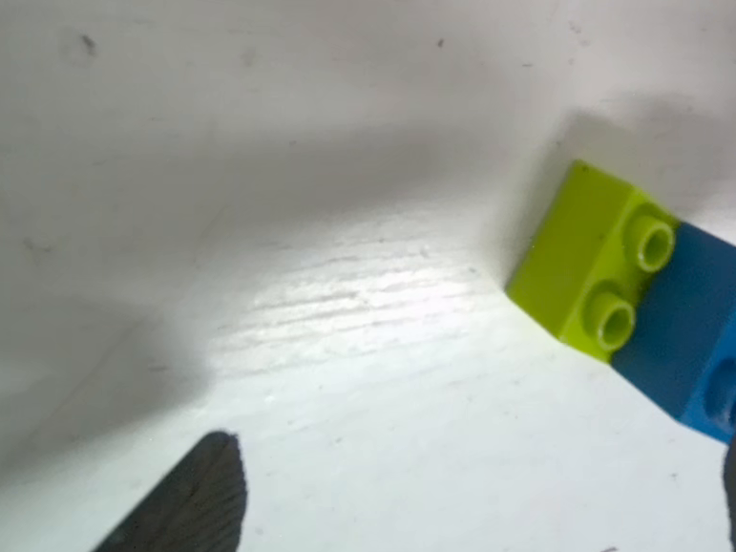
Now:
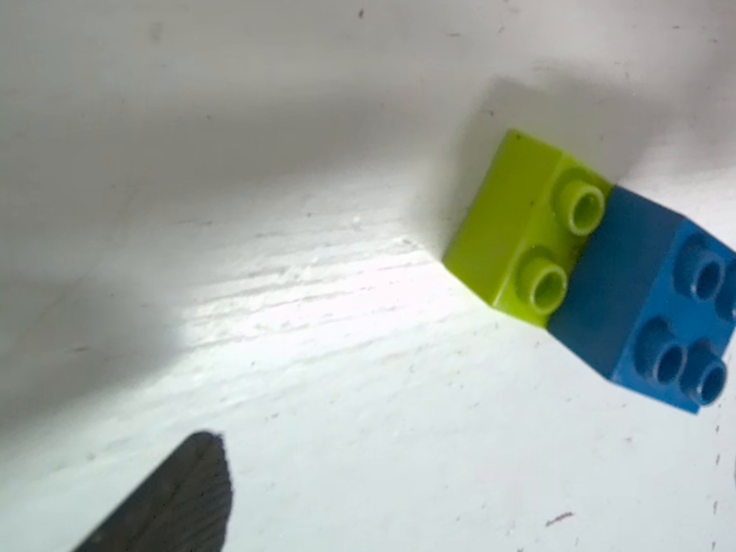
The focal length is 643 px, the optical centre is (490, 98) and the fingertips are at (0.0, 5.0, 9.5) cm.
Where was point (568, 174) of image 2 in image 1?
[639, 210]
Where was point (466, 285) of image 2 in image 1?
[530, 315]
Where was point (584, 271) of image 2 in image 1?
[651, 308]
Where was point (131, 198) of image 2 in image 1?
[215, 219]
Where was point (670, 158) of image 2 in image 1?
[728, 192]
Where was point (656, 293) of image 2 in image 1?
[728, 335]
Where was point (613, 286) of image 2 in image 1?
[682, 324]
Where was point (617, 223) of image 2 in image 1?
[686, 262]
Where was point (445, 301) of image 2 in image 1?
[506, 330]
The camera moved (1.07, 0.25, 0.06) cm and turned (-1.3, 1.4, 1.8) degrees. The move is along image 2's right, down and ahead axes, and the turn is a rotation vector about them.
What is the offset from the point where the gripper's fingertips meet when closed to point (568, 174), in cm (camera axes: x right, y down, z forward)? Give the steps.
Same point in image 1: (639, 210)
Lens distortion: small
Corrected for the turn = (639, 210) rotated by (1.3, -1.4, -1.8) degrees = (625, 190)
Shift in x = 625 − 568 = 57 px
Pixels from centre = 625 − 490 = 135 px
Depth = (focal length × move right − pixels from centre × move ahead) ÷ shift = (643 × 1.07 − 135 × 0.06) ÷ 57 = (688.01 − 8.1) ÷ 57 = 679.91 ÷ 57 = 11.9 cm
Right of the camera = (x − centre x) × depth ÷ focal length = (568 − 490) × 11.9 ÷ 643 = 1.4 cm
Down from the camera = (y − centre y) × depth ÷ focal length = (174 − 98) × 11.9 ÷ 643 = 1.4 cm
Offset = (right, down, depth) − fingertips = (1.4, 1.4, 11.9) − (0.0, 5.0, 9.5) = (1.4, -3.6, 2.4) cm
Between the fingers? no
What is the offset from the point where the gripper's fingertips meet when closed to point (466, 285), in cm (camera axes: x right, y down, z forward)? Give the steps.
Same point in image 1: (530, 315)
Lens distortion: small
Corrected for the turn = (530, 315) rotated by (1.3, -1.4, -1.8) degrees = (521, 297)
Shift in x = 521 − 466 = 55 px
Pixels from centre = 521 − 490 = 31 px
Depth = (focal length × move right − pixels from centre × move ahead) ÷ shift = (643 × 1.07 − 31 × 0.06) ÷ 55 = (688.01 − 1.86) ÷ 55 = 686.15 ÷ 55 = 12.5 cm
Right of the camera ≈ -0.5 cm
Down from the camera ≈ 3.4 cm
Offset = (right, down, depth) − fingertips = (-0.5, 3.4, 12.5) − (0.0, 5.0, 9.5) = (-0.5, -1.6, 3.0) cm
Between the fingers? no
